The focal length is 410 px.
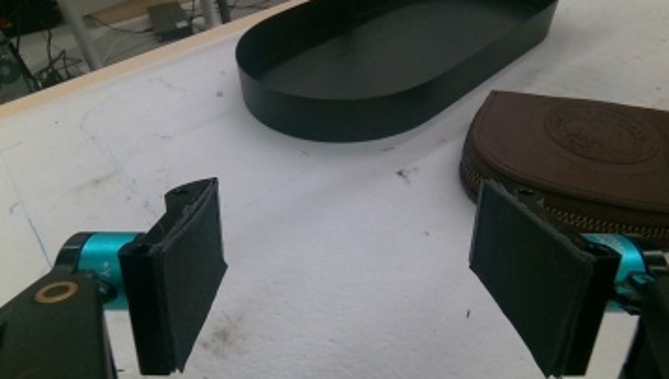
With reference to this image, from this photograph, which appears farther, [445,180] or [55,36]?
[55,36]

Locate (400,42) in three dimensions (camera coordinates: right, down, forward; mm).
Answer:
(55, -124, 348)

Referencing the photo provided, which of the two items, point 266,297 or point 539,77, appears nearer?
point 266,297

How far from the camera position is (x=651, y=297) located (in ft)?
0.221

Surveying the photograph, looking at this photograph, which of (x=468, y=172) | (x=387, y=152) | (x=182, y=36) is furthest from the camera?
(x=182, y=36)

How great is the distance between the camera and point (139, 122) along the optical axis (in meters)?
0.280

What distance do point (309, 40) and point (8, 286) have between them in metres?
0.275

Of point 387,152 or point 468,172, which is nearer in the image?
point 468,172

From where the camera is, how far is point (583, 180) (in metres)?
0.179

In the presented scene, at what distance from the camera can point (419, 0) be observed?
1.349 ft

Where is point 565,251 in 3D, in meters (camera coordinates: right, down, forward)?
(0.040, 0.011, 0.072)

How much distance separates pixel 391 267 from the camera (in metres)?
0.183

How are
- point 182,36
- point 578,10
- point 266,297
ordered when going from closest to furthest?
point 266,297
point 578,10
point 182,36

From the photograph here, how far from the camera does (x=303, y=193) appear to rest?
22.0cm

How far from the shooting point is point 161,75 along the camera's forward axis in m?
0.330

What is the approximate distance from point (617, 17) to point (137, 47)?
198.2 centimetres

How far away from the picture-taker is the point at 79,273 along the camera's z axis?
0.074 metres

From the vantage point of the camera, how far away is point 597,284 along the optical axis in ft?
0.221

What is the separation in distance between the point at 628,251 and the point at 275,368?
0.120 metres

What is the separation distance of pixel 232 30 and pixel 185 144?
214 millimetres

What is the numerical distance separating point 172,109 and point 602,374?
0.936ft

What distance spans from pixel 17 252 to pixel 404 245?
19.4 cm

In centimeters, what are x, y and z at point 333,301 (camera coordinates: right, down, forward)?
(-0.1, 4.7, 17.1)
